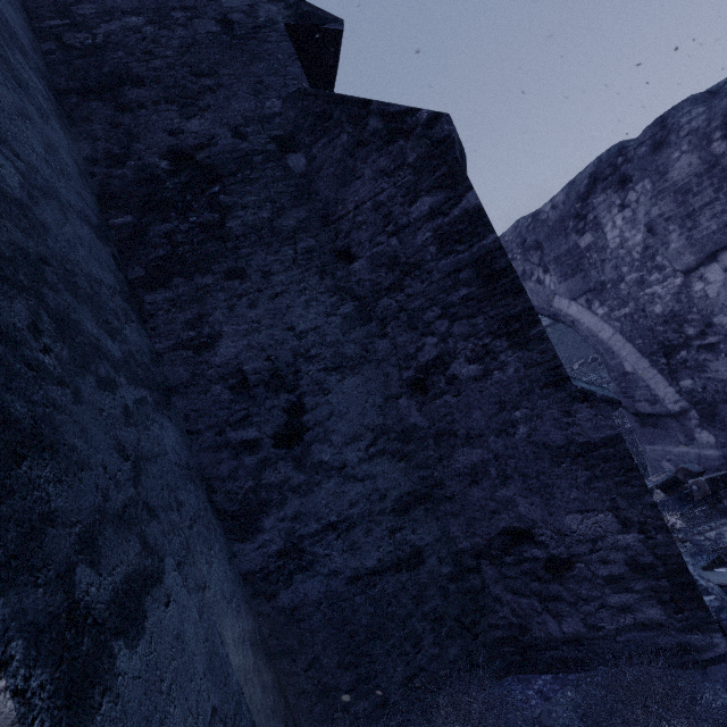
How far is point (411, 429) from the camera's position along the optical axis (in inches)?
142

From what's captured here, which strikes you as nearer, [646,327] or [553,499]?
[553,499]

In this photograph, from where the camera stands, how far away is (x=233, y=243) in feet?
11.8

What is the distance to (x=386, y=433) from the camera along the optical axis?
141 inches

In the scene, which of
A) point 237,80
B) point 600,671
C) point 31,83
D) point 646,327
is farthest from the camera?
point 646,327

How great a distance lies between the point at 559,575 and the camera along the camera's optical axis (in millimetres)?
3182

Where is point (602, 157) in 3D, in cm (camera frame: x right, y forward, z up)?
(303, 460, 261)

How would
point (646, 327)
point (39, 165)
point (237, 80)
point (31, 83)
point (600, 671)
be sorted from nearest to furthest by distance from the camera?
point (39, 165), point (31, 83), point (600, 671), point (237, 80), point (646, 327)

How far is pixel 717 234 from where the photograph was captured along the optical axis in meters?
3.70

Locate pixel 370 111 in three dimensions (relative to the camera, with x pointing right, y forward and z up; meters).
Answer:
(0.07, 3.49, 2.41)

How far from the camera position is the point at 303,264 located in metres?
3.70

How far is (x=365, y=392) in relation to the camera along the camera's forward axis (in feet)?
11.8

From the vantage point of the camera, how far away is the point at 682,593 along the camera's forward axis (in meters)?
2.84

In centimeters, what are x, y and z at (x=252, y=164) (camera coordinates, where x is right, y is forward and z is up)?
(-115, 377, 207)

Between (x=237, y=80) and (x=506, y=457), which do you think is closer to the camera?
(x=506, y=457)

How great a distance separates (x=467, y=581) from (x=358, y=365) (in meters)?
2.34

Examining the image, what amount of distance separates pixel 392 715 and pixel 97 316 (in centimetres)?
399

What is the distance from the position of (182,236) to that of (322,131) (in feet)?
5.82

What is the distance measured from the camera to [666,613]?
114 inches

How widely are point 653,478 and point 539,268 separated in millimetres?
3584

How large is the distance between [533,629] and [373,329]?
3.15 meters

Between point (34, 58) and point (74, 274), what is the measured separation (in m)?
2.60

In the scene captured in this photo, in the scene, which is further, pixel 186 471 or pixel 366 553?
pixel 366 553
